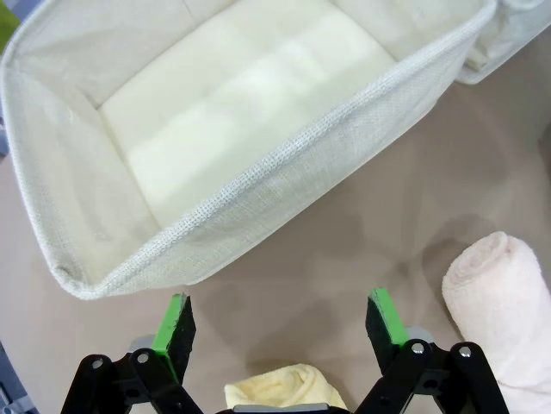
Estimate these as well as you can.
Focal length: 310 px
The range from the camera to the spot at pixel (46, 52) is 18.1 cm.
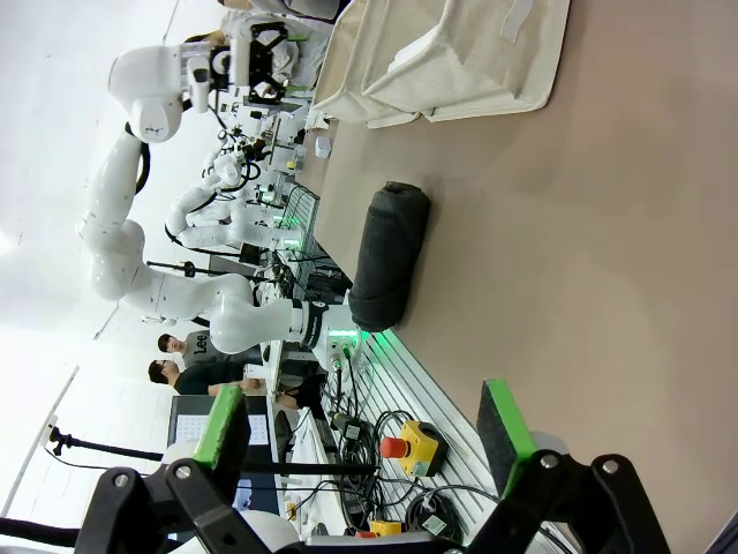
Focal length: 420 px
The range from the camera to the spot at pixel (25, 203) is 378.5 cm.
